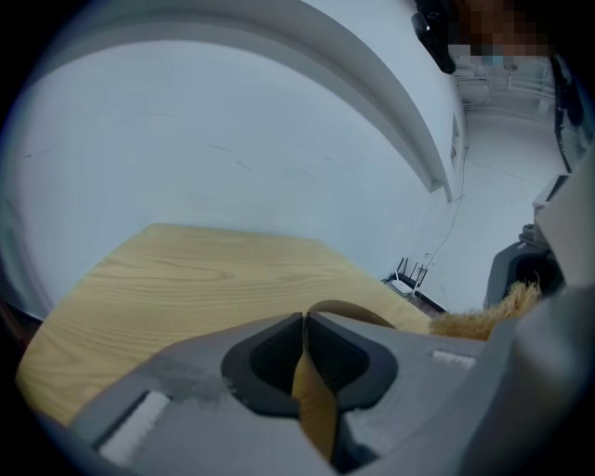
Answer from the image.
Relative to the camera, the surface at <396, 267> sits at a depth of 121 centimeters.
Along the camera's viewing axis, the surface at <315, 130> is 41 centimeters out.
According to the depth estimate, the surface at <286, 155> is 41 centimeters from the camera.
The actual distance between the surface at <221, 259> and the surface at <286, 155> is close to 36 centimeters.
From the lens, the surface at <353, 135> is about 47 centimeters away.
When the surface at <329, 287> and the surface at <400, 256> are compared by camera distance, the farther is the surface at <400, 256>.
